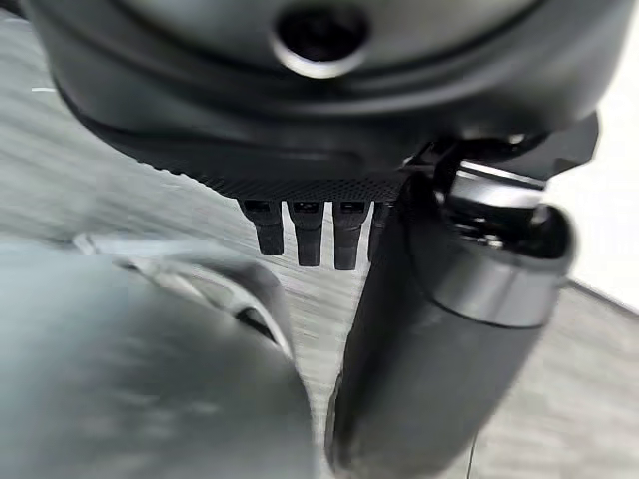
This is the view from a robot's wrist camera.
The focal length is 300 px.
Operator: point (95, 164) or point (539, 255) nearer to camera
Robot: Point (539, 255).
Operator: distance camera point (288, 185)
(in centimetres)
Robot: About 8.3 cm.
Operator: Please report the distance between the lens and point (559, 407). (in centimetres)
Robot: About 89.0 cm.
Operator: Tell me how far it is between point (417, 355) and point (444, 294). (in centimetres)
Robot: About 1.6 cm.
Operator: Would you say point (417, 355) sits under 9 cm away from the camera?
Robot: Yes.
Operator: Find the depth of point (444, 294). (in centimetres)
Robot: About 5.8 cm.
